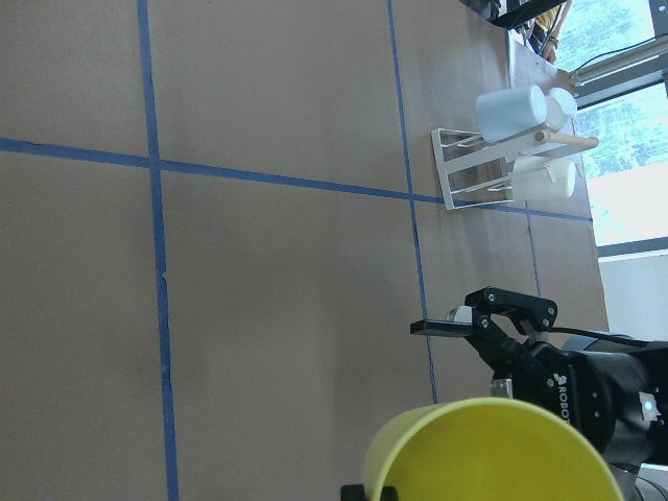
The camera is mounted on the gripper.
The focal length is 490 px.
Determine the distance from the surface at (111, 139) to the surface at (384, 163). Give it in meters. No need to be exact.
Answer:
Around 0.38 meters.
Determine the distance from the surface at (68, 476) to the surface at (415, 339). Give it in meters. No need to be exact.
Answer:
Around 0.45 meters.
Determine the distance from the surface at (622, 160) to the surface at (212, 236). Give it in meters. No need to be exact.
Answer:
Around 2.61 meters.
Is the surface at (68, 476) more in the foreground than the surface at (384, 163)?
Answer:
Yes.
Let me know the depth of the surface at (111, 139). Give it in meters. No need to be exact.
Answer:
Around 0.42 meters.
